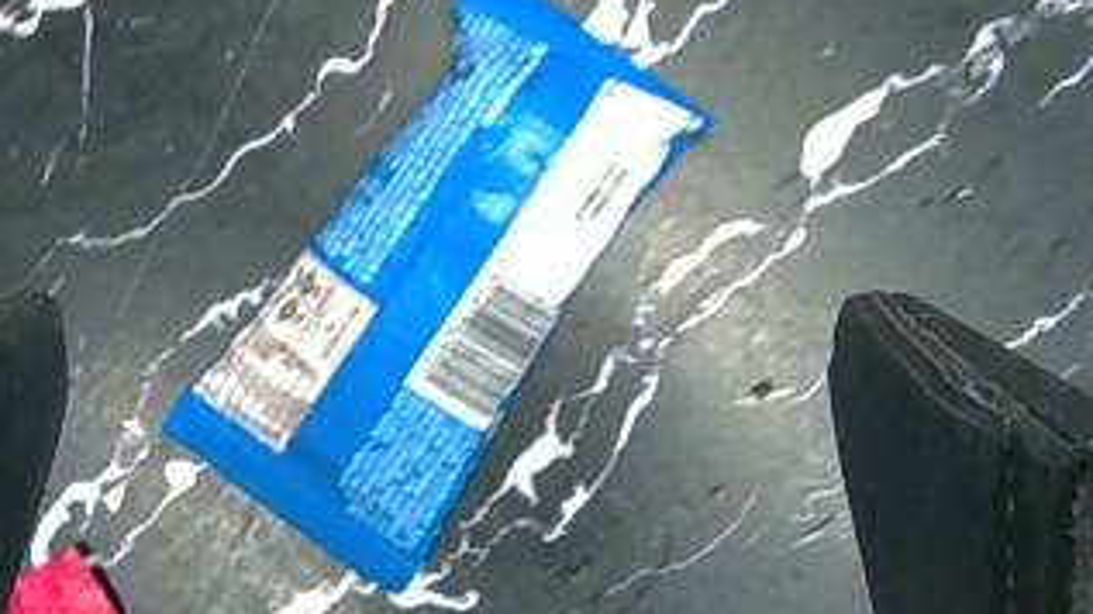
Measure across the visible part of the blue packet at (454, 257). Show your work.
Real size ≈ 12.4 cm
Edge pixels: (281, 512), (600, 45)
Apparent size = sqrt((600 - 281)^2 + (512 - 45)^2) = 566 px
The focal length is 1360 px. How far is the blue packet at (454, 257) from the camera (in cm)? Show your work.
Depth = focal length * real size / apparent size = 1360 * 12.4 / 566 = 29.8 cm
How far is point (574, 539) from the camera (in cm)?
30.2
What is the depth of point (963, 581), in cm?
11.1
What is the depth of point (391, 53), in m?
0.311
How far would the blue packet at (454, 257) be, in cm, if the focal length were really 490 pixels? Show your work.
Depth = focal length * real size / apparent size = 490 * 12.4 / 566 = 10.7 cm
